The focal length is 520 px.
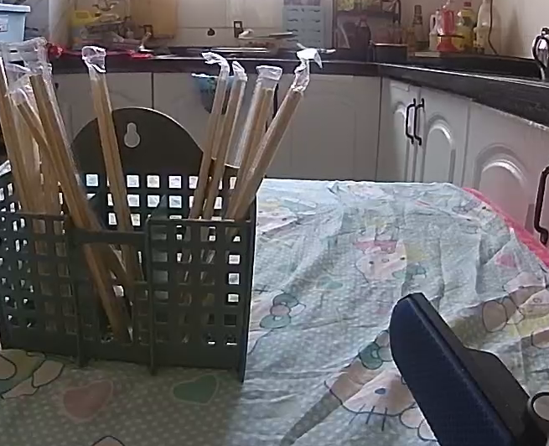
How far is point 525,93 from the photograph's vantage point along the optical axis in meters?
0.68

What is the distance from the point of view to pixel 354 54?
2.05 meters

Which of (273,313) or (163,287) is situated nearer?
(163,287)

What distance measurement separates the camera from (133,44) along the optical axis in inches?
74.67

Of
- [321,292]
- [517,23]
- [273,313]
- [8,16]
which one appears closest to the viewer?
[273,313]

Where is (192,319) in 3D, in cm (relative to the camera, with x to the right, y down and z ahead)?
(-5.0, 6.1, 31.8)

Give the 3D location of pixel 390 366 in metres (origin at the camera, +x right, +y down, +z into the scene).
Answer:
(0.081, 0.098, 0.336)

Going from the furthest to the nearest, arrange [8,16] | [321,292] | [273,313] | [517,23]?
[517,23] → [8,16] → [321,292] → [273,313]

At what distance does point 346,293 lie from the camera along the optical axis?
443 mm

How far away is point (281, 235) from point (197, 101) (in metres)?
1.30

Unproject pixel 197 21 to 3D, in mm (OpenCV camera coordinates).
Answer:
(-338, -921, 2213)

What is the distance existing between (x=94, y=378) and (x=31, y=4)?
2085 millimetres

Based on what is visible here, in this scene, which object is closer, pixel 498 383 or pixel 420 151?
pixel 498 383

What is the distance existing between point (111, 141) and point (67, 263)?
0.09m

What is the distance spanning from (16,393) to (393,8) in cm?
220.8

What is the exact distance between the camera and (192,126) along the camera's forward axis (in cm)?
178.8

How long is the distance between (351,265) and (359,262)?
0.01 m

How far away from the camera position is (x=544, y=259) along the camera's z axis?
0.50 metres

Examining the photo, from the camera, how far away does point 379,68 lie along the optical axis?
5.565ft

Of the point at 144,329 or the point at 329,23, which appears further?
the point at 329,23

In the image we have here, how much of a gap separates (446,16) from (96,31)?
1.48 meters

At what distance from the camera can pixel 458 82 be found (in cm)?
97.9

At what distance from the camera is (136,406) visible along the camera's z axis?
0.936 feet
